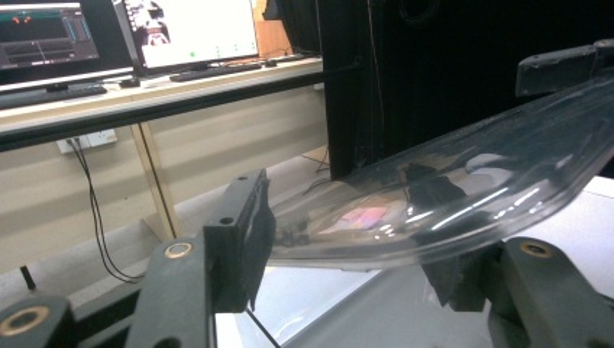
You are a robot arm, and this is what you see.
> Depth to the point at (228, 267), please.
About 7.5 centimetres from the camera.
> Checking: how far is the point at (245, 121) from my camera right now?
Close to 149.2 centimetres.
> please estimate depth for the point at (400, 325)
Roughly 24.6 centimetres.
> What's the additional depth of the point at (442, 34) compared with the point at (338, 316)?
By about 93.7 centimetres.
